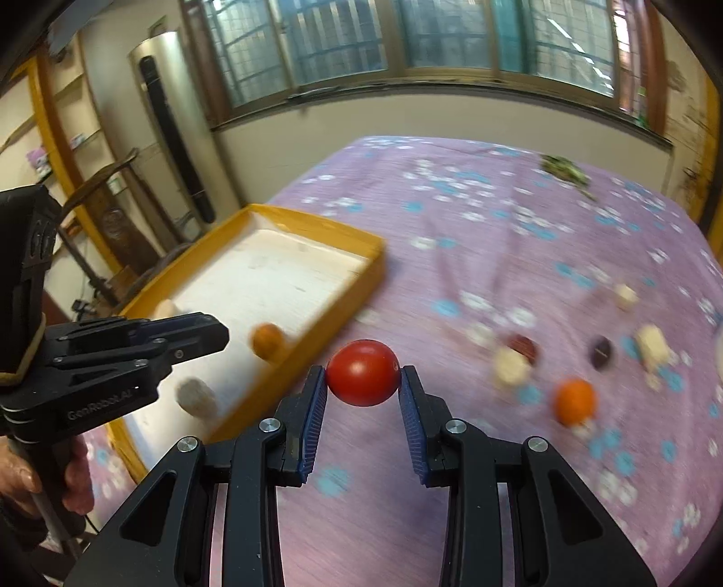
distance from camera to the point at (199,374), in m? Number only.
Answer:
0.23
Could you figure out which of the point at (212,100) and the point at (289,491) is farther away?
Answer:
point at (212,100)
Is it the point at (151,211) or the point at (230,263) that's closer to the camera?
Answer:
point at (230,263)
